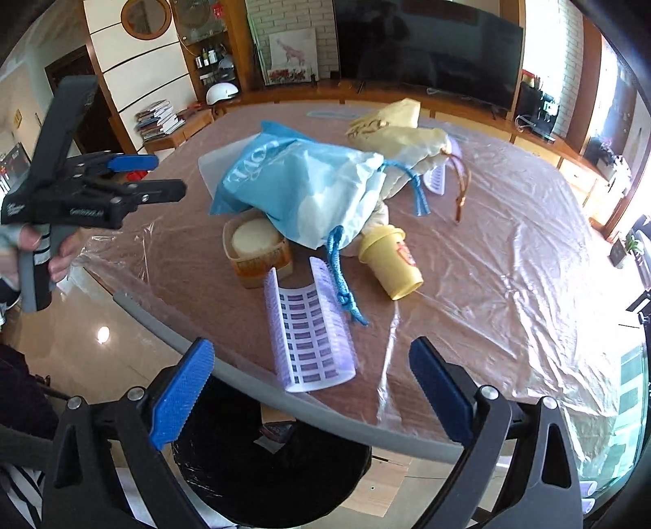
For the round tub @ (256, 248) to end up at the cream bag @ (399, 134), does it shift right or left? Right
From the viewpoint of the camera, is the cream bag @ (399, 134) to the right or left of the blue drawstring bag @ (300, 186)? Right
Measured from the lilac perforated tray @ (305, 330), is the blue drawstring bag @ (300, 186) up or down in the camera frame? Up
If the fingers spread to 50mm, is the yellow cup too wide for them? Nope
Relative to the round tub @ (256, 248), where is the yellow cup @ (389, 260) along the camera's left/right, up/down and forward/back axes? 86mm right, 8mm down, 9mm back
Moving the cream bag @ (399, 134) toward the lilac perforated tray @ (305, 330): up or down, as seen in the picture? Down
